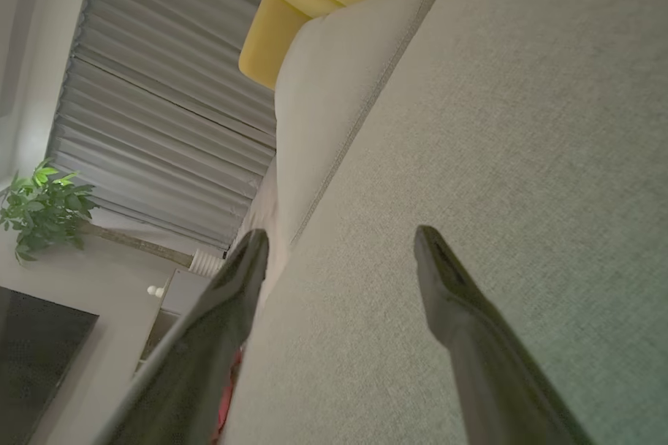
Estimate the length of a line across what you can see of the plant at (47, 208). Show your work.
Physical size ≈ 80.1 cm
Edge pixels: (28, 261), (61, 174)
Size in pixels = sqrt((61 - 28)^2 + (261 - 174)^2) = 93 px
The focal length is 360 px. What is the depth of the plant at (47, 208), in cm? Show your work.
Distance = focal length * physical size / size in pixels = 360 * 80.1 / 93 = 310.1 cm
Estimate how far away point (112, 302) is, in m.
2.973
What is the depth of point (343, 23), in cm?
95.1
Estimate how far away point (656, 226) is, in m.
0.121
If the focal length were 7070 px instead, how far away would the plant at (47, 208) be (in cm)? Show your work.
Distance = focal length * physical size / size in pixels = 7070 * 80.1 / 93 = 6089.3 cm
